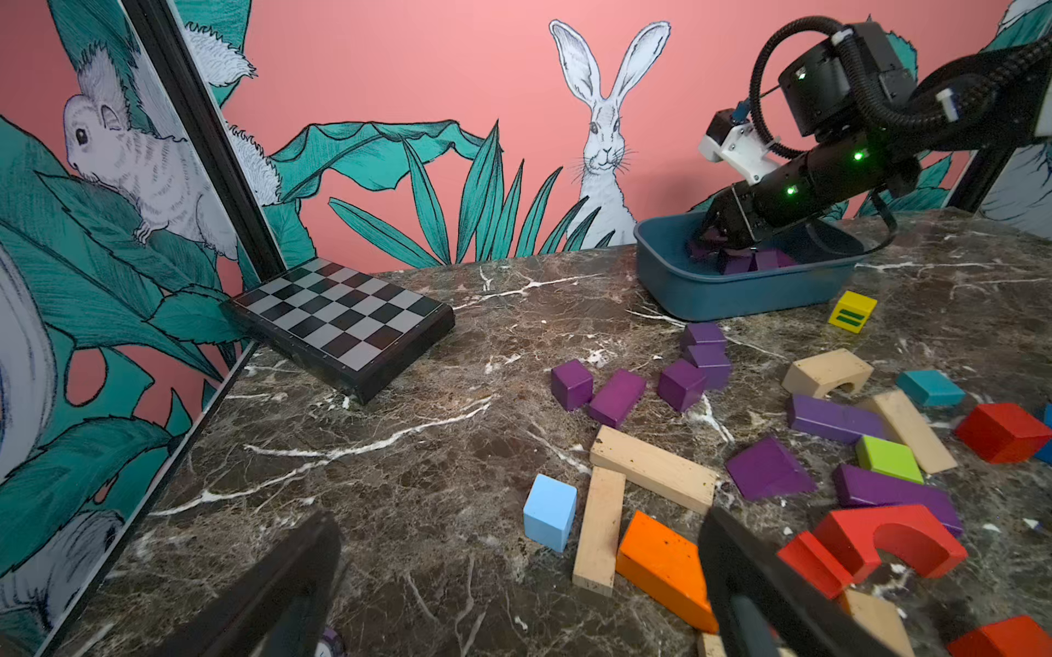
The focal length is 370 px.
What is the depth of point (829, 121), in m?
0.327
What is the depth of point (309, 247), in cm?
58.5
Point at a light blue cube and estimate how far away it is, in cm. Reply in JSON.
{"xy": [549, 512], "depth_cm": 24.1}
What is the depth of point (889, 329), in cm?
40.6
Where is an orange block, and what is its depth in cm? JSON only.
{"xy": [661, 563], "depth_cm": 21.5}
